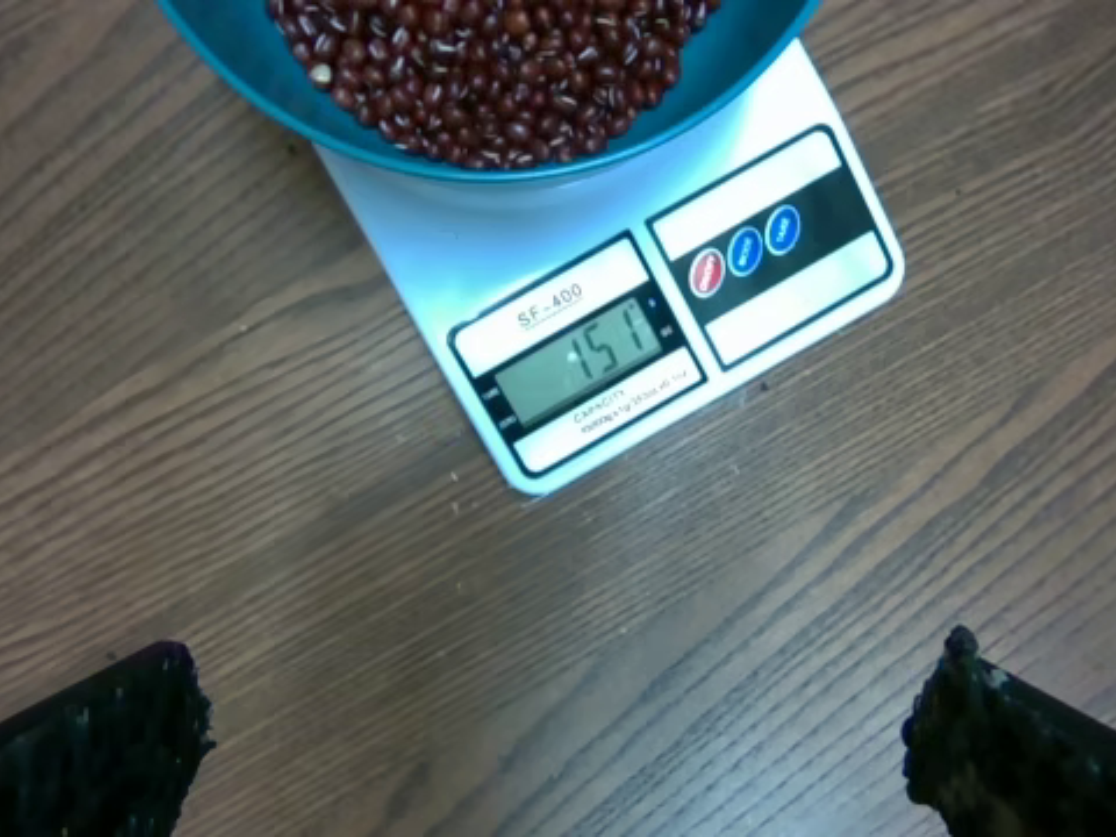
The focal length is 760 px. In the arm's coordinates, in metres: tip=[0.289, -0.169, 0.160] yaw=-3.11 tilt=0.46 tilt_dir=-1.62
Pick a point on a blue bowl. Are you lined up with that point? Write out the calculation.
Blue bowl: pixel (242, 66)
Where the gripper would land: (551, 522)
Error right in the picture ≈ -0.072 m
Error up in the picture ≈ 0.114 m
Picture right, in the arm's axes = (cos(yaw), sin(yaw)) = (cos(-3.11), sin(-3.11)) = (-1.000, -0.032)
Picture up, in the arm's axes = (-sin(yaw), cos(yaw)) = (0.032, -1.000)
Move = error right · picture right + error up · picture up = -0.072 · (-1.000, -0.032) + 0.114 · (0.032, -1.000) = (0.076, -0.112) m
Goal = tip + move = (0.289, -0.169) + (0.076, -0.112) = (0.365, -0.281) m
Length of the move = √(0.076² + (-0.112)²) = 0.135 m
Lined up (within 0.02 m)? 0.135 ≥ 0.02, so no
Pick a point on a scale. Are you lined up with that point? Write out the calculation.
Scale: pixel (614, 289)
Where the gripper would land: (551, 522)
Error right in the picture ≈ 0.019 m
Error up in the picture ≈ 0.077 m
Picture right, in the arm's axes = (cos(yaw), sin(yaw)) = (cos(-3.11), sin(-3.11)) = (-1.000, -0.032)
Picture up, in the arm's axes = (-sin(yaw), cos(yaw)) = (0.032, -1.000)
Move = error right · picture right + error up · picture up = 0.019 · (-1.000, -0.032) + 0.077 · (0.032, -1.000) = (-0.017, -0.078) m
Goal = tip + move = (0.289, -0.169) + (-0.017, -0.078) = (0.272, -0.247) m
Length of the move = √((-0.017)² + (-0.078)²) = 0.080 m
Lined up (within 0.02 m)? 0.080 ≥ 0.02, so no
